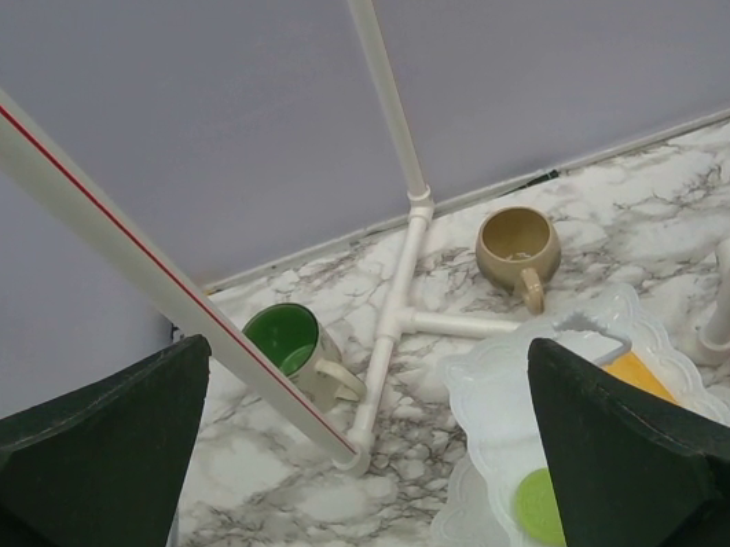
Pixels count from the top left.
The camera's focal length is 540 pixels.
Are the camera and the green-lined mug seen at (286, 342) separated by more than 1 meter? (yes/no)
no

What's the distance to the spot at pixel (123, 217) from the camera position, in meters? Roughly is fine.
0.27 meters

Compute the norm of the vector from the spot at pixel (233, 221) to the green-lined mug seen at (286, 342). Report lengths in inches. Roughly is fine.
8 inches

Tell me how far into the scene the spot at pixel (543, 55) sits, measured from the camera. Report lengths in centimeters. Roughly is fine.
65 centimeters

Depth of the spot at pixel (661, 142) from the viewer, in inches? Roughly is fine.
30 inches

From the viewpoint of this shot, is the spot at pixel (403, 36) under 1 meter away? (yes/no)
yes

